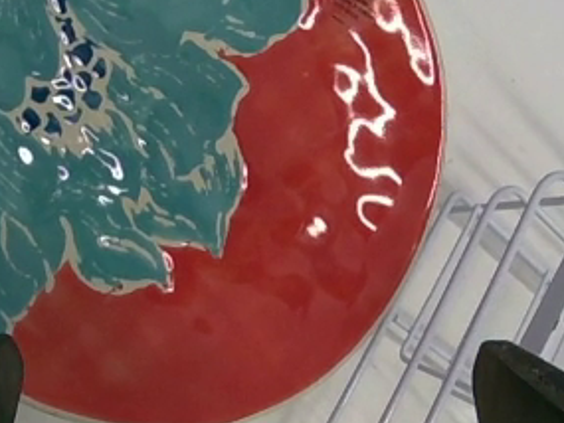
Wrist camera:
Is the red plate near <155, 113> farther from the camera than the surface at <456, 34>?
No
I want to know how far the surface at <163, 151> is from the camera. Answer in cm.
Around 27.8 cm
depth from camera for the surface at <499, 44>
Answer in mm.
Around 367 mm
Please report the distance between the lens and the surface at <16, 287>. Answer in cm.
Around 25.0 cm
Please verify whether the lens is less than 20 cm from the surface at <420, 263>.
No
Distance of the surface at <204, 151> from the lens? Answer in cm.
Around 28.6 cm
